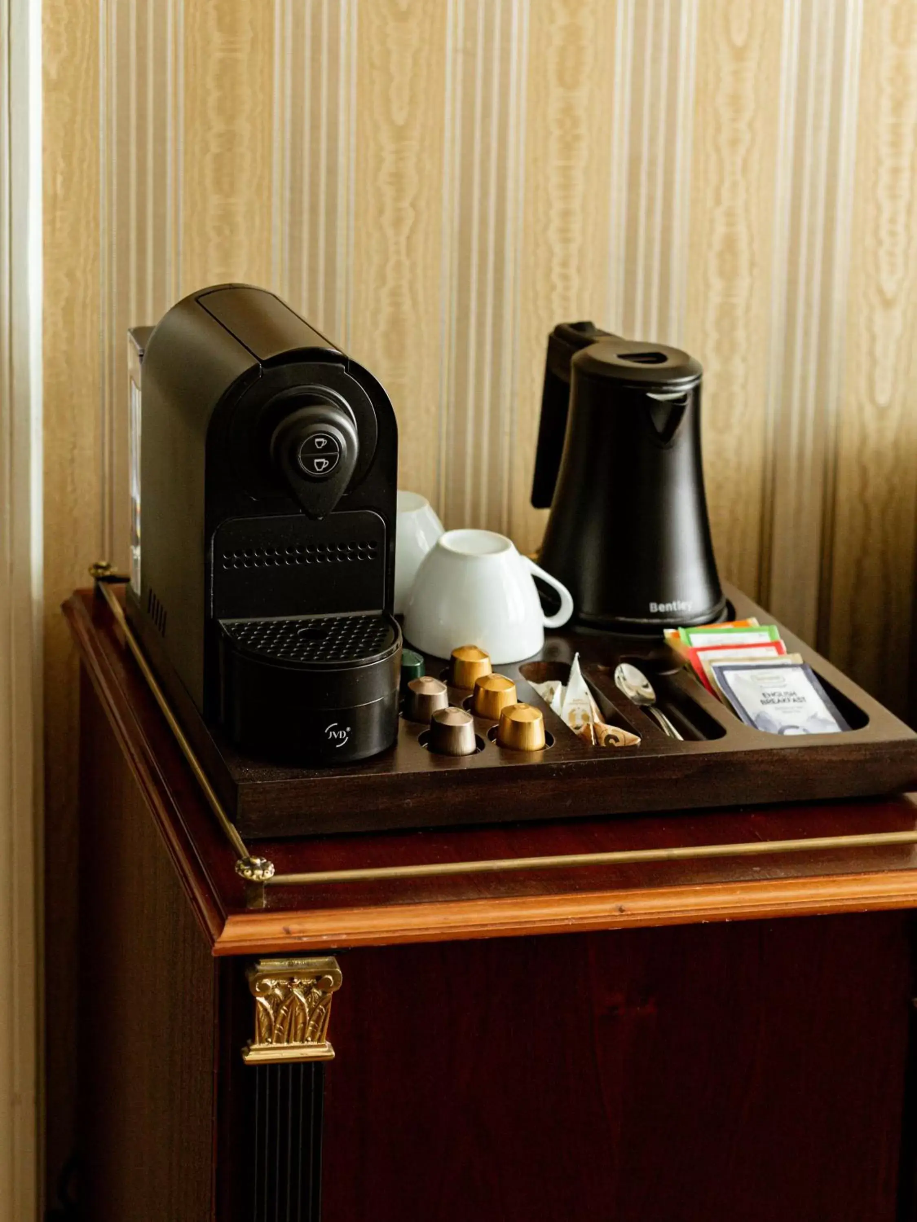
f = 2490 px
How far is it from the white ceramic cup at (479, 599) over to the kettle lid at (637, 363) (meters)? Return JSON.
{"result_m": 0.20}
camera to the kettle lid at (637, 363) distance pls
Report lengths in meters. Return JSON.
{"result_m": 1.71}
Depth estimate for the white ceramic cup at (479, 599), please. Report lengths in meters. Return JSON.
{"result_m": 1.65}
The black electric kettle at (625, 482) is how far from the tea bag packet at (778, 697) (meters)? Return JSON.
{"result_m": 0.20}
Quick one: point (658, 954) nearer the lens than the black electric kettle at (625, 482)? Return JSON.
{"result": true}
